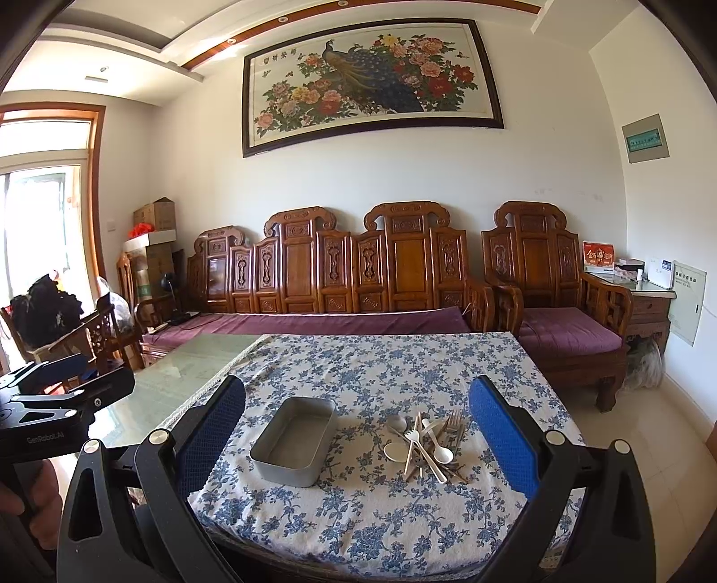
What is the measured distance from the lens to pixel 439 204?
1.571 m

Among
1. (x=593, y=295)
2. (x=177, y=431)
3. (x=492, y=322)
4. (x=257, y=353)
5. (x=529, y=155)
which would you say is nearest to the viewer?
(x=177, y=431)

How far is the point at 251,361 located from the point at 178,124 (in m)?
2.411

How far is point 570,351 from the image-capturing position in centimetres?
90.5

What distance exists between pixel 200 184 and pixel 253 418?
2.067 meters

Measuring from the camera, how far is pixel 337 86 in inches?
57.12

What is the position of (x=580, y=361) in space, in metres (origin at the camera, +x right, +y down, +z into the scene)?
(0.978, 0.255, 0.890)

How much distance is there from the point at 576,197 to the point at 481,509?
75.74 inches

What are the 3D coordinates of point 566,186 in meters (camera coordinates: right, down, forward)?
(1.395, -0.774, 1.318)

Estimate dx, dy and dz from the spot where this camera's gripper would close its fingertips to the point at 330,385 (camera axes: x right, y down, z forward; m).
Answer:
(-0.073, 0.185, 0.593)

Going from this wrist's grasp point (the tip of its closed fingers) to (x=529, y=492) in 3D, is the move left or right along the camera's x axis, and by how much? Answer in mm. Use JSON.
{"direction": "right", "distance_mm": 50}

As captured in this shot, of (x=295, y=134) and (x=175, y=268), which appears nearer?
(x=295, y=134)

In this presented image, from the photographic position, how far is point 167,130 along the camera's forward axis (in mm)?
1791

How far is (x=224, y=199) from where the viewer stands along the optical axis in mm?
1860

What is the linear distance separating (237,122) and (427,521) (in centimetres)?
243.3

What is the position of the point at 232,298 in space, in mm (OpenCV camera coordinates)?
(-923, -29, 1906)

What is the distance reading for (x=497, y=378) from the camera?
0.664 m

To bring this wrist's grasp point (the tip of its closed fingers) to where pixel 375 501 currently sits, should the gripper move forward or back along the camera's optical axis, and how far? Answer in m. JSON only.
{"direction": "forward", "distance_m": 0.235}

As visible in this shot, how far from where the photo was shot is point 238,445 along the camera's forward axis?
1.640ft

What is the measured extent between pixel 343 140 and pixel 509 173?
1.090 m

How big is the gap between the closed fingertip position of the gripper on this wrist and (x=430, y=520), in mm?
363

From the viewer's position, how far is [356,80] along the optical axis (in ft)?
4.638

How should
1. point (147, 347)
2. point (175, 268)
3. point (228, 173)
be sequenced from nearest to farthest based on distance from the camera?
1. point (147, 347)
2. point (228, 173)
3. point (175, 268)

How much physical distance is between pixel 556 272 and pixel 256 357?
1.711 metres

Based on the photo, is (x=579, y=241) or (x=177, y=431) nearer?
(x=177, y=431)

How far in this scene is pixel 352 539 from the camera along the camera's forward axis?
294 mm

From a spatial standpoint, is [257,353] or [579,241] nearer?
[257,353]
